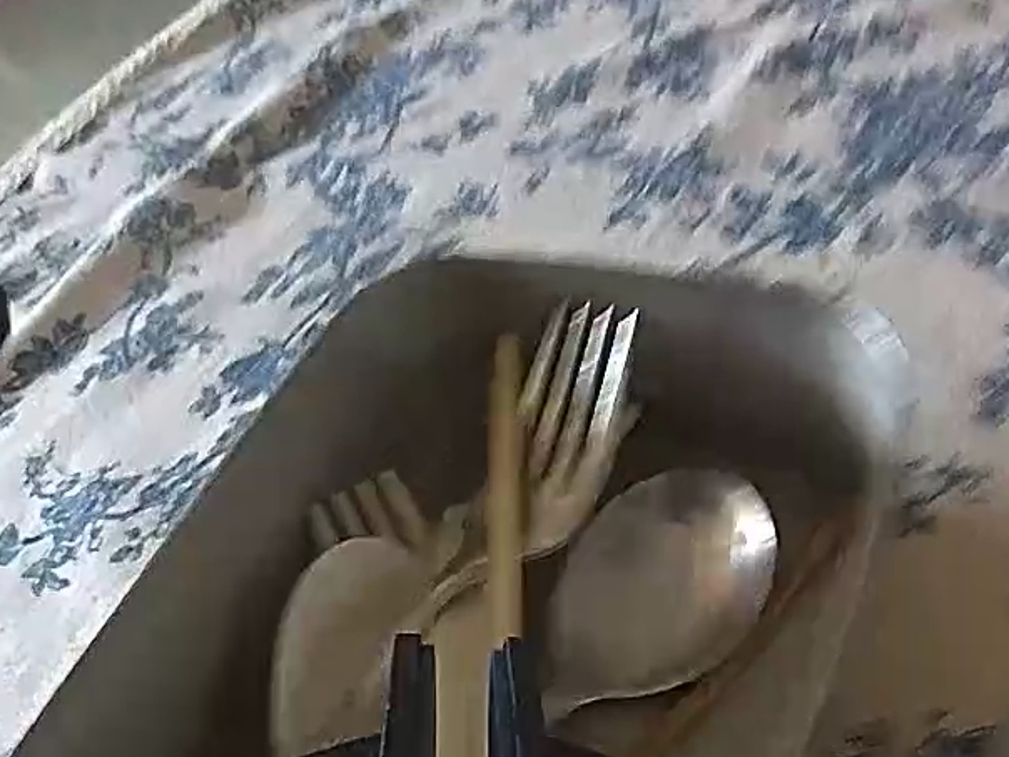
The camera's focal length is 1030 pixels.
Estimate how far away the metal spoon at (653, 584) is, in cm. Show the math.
Physical size ≈ 4.2 cm
Opposite edges: (629, 487), (679, 688)
Size in the image = √((679 − 629)² + (688 − 487)²) = 207 px
Depth = focal length × physical size / size in the image = 1030 × 4.2 / 207 = 20.9 cm
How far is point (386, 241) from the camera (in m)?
0.342
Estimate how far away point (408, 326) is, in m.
0.234
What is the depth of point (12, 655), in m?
0.256
